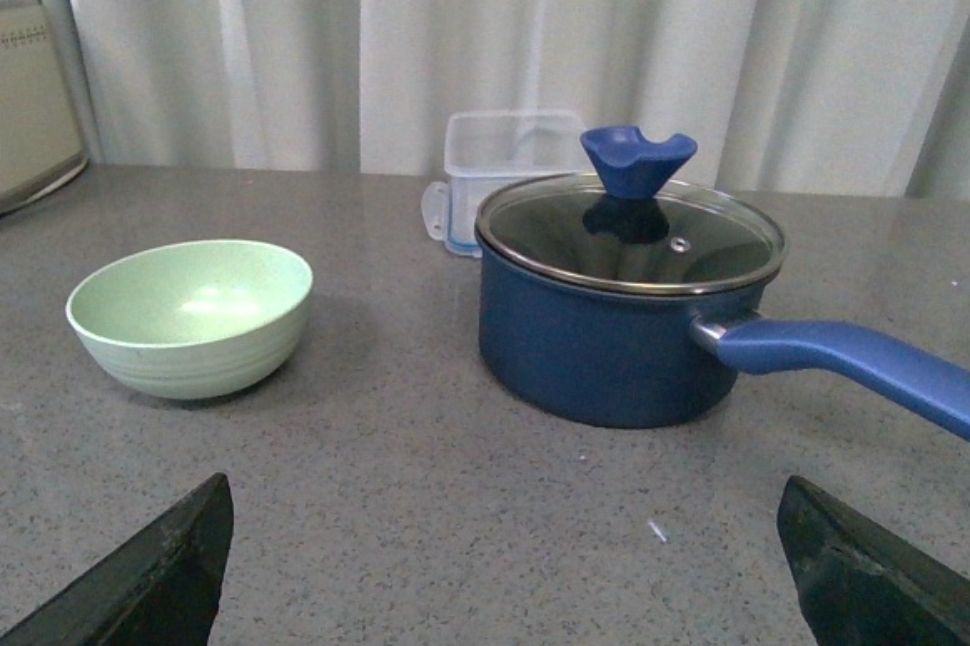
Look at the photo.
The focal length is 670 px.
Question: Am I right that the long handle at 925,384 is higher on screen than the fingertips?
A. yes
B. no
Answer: A

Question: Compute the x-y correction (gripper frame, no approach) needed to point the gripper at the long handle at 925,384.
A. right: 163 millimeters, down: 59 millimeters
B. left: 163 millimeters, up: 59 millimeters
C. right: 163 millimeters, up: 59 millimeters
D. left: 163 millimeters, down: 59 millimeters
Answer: A

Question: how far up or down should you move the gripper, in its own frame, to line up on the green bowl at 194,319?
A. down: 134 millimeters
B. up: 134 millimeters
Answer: A

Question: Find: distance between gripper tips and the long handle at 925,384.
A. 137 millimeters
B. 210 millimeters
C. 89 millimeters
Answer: B

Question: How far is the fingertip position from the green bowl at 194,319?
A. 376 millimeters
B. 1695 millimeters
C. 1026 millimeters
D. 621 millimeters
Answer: A

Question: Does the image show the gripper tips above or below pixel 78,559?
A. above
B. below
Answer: A

